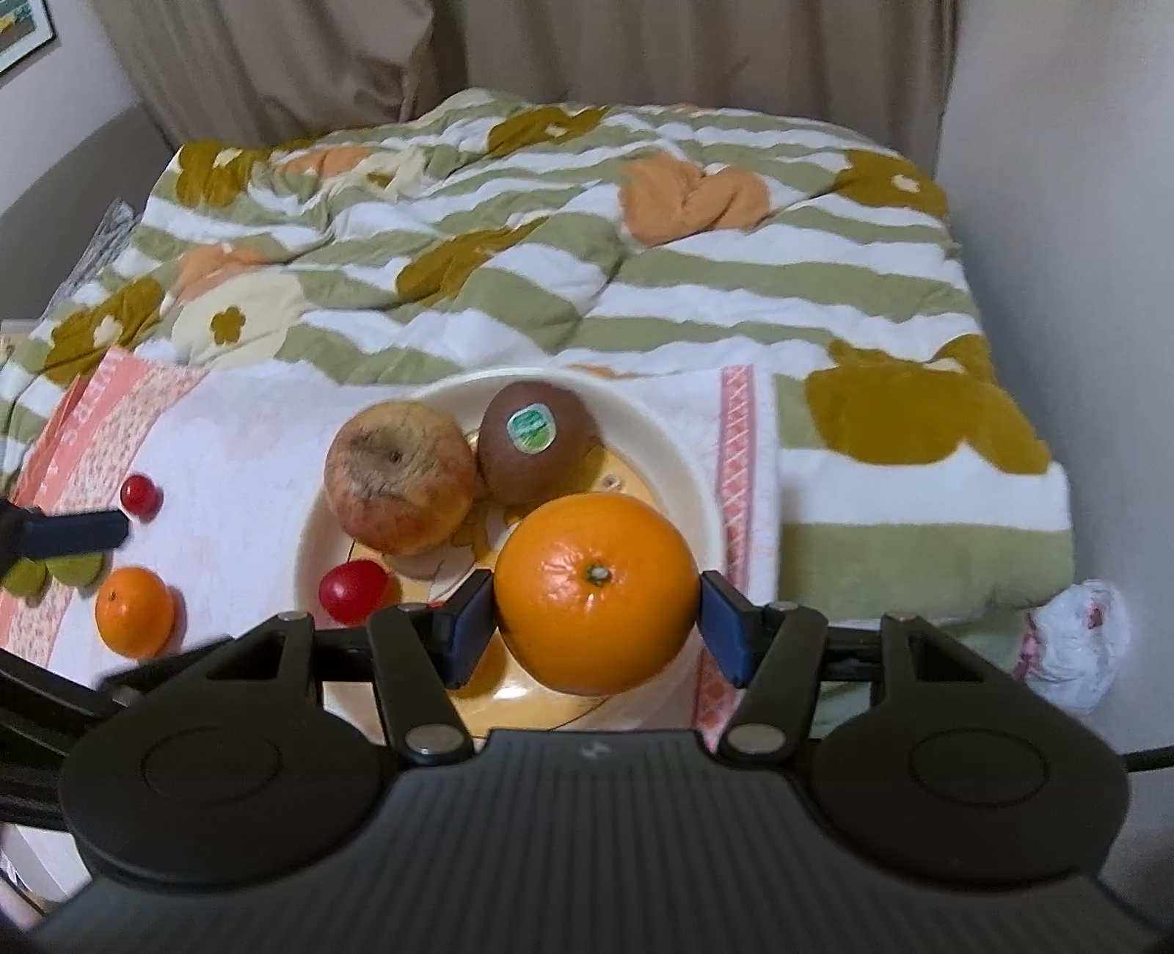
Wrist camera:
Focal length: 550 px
[request] Is the kiwi located at (540, 428) narrow enough for the jaws at an opening of 3cm?
[reply] no
[request] Determine whether the large apple located at (401, 465) must move left or right to become horizontally centred in the image.
[reply] right
[request] i want the large apple located at (401, 465) where the kiwi located at (540, 428) is. how far left/right, up/down and forward/back in camera terms? In cm, please. Use signs: + is right and down and forward.
[reply] [+5.7, -1.6, +2.5]
